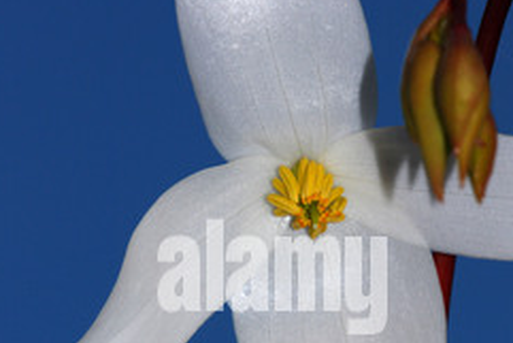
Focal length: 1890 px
Query: So how long's the bud cluster located at (450, 99) (inches)? Leave out the unit.
Result: 0.6
Query: Depth estimate for the reddish stem segment located at (448, 260), please. Use inches. Leave out the unit.
Result: 6.4
Query: Estimate, in the real 3D scene, the distance from the reddish stem segment located at (448, 260) to the bud cluster located at (450, 99). Use inches. Leave out the unit.
Result: 1.2
